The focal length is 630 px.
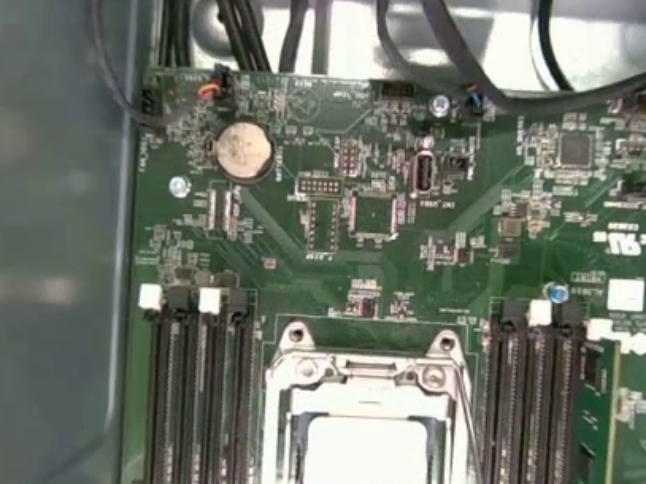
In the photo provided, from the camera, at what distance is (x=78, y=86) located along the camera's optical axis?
0.193 meters

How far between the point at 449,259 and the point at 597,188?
62 millimetres

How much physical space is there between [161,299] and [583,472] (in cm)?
15.9

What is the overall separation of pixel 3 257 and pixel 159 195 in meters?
0.086

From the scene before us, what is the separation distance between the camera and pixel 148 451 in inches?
9.05

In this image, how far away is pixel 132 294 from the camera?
236 mm

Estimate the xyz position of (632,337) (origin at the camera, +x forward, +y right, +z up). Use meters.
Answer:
(0.229, 0.116, -0.036)

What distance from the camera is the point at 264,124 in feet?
0.766

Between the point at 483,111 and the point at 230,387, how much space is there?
0.454 ft

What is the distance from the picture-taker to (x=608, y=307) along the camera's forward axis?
0.229 m

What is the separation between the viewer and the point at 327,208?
234 millimetres

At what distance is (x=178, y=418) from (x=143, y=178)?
0.292 feet

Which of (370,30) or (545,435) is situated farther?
(370,30)

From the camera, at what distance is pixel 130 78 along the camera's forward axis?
23.0cm

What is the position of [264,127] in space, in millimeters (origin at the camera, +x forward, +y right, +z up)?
(231, -21, 41)

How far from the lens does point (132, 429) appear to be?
23.5 centimetres

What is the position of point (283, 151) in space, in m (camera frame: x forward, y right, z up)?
(0.235, -0.014, 0.033)

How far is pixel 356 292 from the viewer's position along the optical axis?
233 millimetres

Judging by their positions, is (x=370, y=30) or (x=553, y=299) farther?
(x=370, y=30)

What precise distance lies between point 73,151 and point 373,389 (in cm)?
12.7
